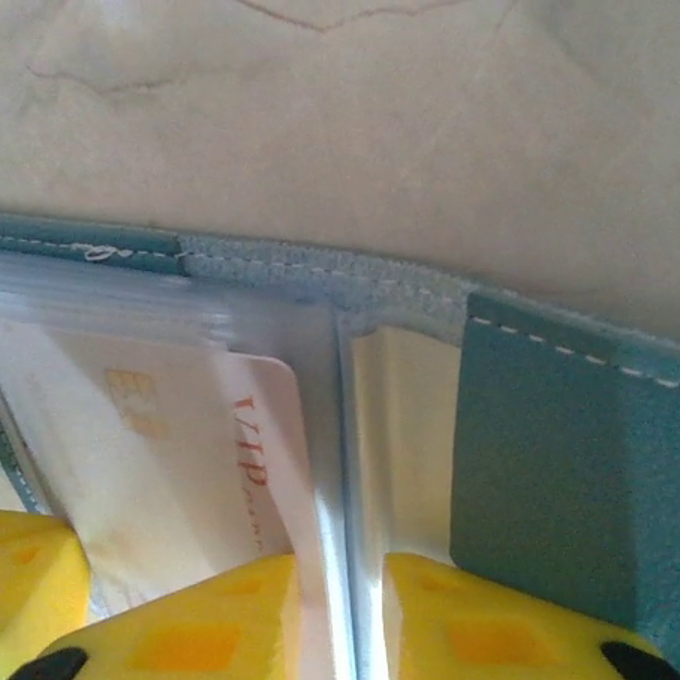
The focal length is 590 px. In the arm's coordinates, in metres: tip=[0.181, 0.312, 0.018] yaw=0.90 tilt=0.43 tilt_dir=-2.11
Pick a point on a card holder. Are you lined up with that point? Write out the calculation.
Card holder: at (623, 475)
Where the gripper would land: (340, 583)
Error right in the image ≈ 0.033 m
Error up in the image ≈ 0.035 m
Image right, in the arm's axes = (cos(yaw), sin(yaw)) = (cos(0.90), sin(0.90)) = (0.622, 0.783)
Image up, in the arm's axes = (-sin(yaw), cos(yaw)) = (-0.783, 0.622)
Move = error right · image right + error up · image up = 0.033 · (0.622, 0.783) + 0.035 · (-0.783, 0.622) = (-0.007, 0.048) m
Goal = tip + move = (0.181, 0.312) + (-0.007, 0.048) = (0.174, 0.360) m
Length of the move = √((-0.007)² + 0.048²) = 0.049 m
Lined up (within 0.02 m)? 0.049 ≥ 0.02, so no
